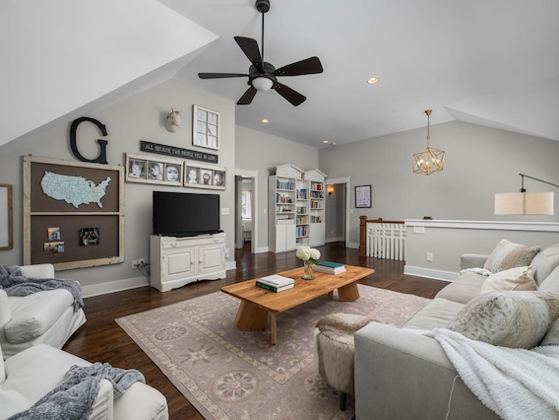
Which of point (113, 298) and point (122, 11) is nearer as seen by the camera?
point (122, 11)

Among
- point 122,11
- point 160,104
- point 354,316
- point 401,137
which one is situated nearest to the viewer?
point 354,316

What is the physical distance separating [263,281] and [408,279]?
2.78 meters

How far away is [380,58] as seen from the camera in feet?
10.8

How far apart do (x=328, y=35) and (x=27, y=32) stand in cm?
280

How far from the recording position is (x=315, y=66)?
248 centimetres

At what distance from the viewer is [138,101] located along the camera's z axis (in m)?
3.58

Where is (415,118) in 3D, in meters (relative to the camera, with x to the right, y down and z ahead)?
(3.02, -2.01, 5.50)

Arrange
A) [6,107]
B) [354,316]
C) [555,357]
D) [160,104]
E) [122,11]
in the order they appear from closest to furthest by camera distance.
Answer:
[555,357]
[354,316]
[6,107]
[122,11]
[160,104]

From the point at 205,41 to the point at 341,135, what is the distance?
4.60 meters

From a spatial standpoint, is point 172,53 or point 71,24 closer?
point 71,24

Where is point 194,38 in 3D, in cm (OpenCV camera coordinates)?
(-95, -192, 282)

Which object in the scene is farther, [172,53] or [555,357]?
[172,53]

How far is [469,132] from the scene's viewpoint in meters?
5.48

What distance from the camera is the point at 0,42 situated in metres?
1.98

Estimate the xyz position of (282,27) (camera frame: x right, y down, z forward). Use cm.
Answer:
(4, -200, 273)

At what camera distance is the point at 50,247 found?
2.96m

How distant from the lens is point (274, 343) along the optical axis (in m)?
2.02

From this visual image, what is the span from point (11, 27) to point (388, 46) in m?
3.66

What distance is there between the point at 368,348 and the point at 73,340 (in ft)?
7.98

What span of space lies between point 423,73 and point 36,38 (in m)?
4.42

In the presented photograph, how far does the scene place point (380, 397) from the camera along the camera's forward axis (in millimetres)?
1014

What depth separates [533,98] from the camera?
13.1ft
